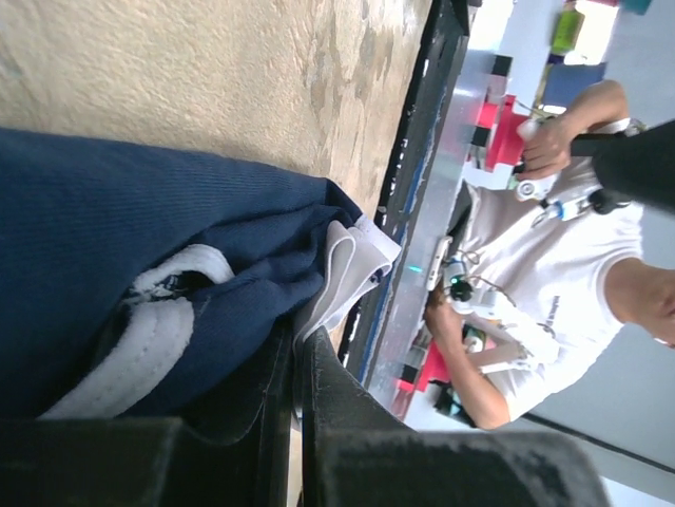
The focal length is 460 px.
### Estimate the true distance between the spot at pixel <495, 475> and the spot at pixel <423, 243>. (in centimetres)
roughly 47.0 cm

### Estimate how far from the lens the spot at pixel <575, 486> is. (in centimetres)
roughly 3.1 cm

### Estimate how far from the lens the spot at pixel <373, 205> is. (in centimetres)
roughly 25.2 cm

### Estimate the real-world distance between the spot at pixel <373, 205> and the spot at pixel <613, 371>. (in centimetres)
roughly 280.1 cm

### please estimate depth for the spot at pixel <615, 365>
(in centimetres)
roughly 252.3 cm

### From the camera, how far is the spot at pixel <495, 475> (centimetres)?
roughly 3.1 cm

